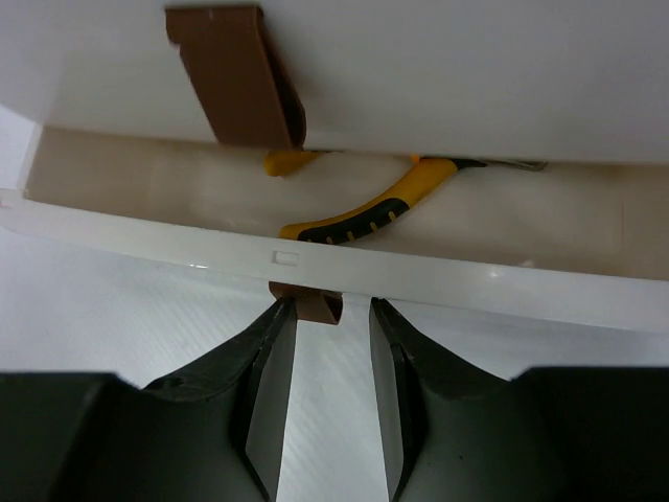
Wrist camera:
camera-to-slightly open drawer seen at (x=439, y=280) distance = 0.123m
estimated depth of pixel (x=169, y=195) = 0.215m
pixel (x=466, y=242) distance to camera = 0.179m
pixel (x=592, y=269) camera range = 0.166m
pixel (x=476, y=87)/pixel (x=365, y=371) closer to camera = Pixel (x=476, y=87)
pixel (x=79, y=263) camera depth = 0.239m
